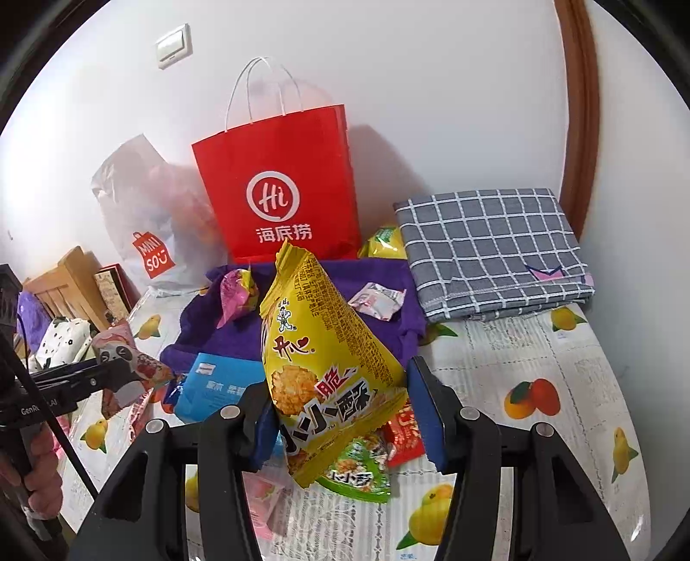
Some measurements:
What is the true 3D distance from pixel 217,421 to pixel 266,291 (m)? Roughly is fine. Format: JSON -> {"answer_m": 0.39}
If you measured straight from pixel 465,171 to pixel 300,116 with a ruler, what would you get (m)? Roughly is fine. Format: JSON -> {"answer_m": 0.30}
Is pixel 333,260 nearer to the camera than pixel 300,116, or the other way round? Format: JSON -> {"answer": "pixel 300,116"}
